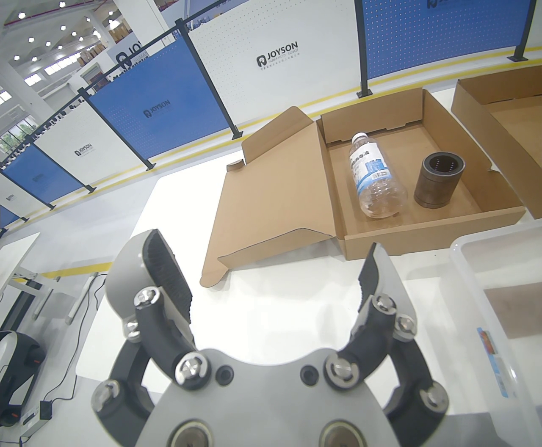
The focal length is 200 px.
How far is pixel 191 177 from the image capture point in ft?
2.085

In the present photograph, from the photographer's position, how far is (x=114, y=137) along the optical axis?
108.15 inches

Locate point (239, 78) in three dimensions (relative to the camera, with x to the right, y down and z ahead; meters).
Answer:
(-0.275, -1.591, 2.031)

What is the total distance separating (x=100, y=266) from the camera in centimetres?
208.6

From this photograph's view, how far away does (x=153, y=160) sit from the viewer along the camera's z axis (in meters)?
3.086

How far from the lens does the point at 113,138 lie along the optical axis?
2.759 meters

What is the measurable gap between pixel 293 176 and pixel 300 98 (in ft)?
7.412

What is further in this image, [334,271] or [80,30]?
[80,30]

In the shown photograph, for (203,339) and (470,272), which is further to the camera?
(203,339)

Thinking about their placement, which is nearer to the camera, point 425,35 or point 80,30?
point 425,35

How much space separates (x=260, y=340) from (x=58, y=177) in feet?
16.735

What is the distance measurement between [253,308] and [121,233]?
8.461 ft

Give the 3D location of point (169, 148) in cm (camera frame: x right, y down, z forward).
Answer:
(-138.5, -118.7, 283.1)

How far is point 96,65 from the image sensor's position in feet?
9.035

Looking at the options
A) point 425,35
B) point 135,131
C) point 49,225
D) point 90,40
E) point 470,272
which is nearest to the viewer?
point 470,272

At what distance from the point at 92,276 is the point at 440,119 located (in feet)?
8.930

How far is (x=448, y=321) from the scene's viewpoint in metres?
0.229

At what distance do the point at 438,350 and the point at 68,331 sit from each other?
2650mm

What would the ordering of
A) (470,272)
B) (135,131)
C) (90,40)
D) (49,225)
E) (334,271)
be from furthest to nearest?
(49,225)
(90,40)
(135,131)
(334,271)
(470,272)

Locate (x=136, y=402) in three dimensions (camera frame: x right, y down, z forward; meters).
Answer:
(-0.043, 0.056, 0.063)

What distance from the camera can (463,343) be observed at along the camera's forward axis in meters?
0.211

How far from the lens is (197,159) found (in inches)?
103.34

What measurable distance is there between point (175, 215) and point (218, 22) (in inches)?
83.89
